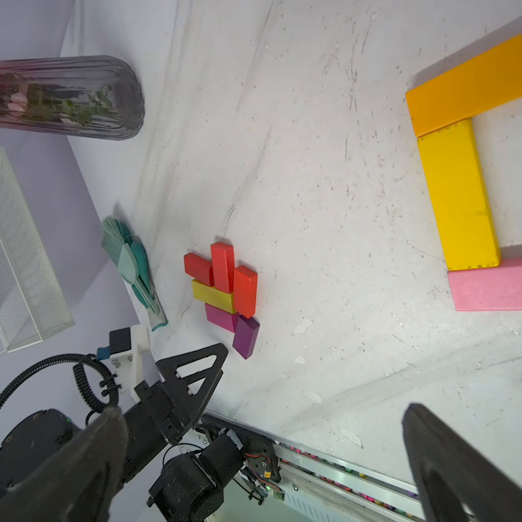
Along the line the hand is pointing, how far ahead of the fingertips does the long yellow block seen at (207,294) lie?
The long yellow block seen at (207,294): 30 centimeters.
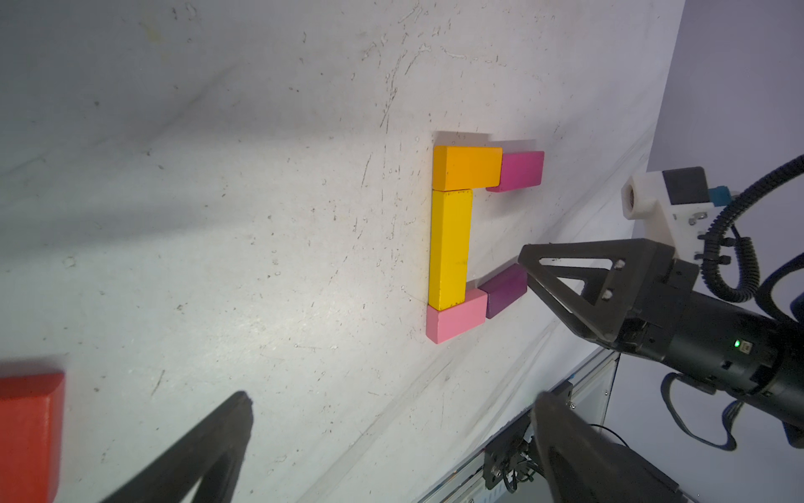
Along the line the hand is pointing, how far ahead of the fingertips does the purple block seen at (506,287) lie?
The purple block seen at (506,287): 17 centimeters.
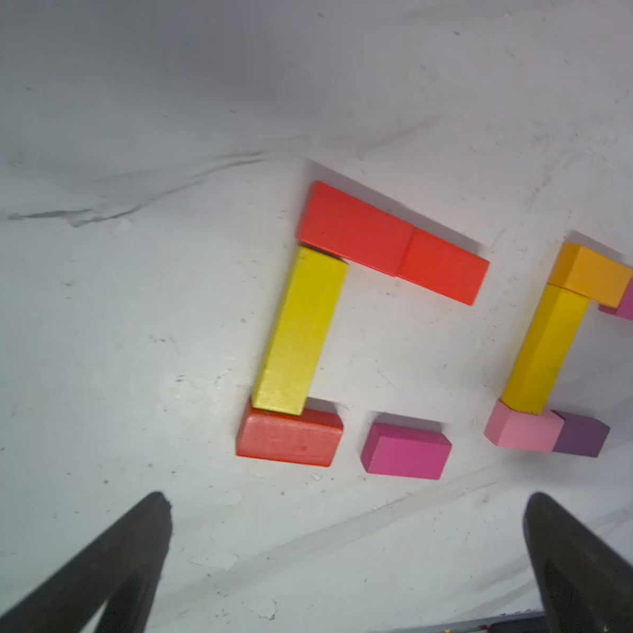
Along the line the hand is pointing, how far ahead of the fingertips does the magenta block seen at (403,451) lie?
The magenta block seen at (403,451): 11 centimeters.
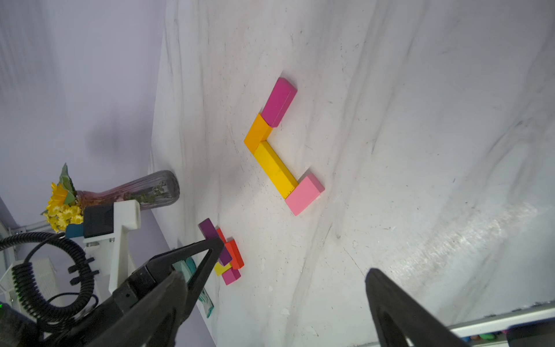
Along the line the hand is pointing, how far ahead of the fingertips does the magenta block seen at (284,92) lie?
The magenta block seen at (284,92): 22 centimeters.
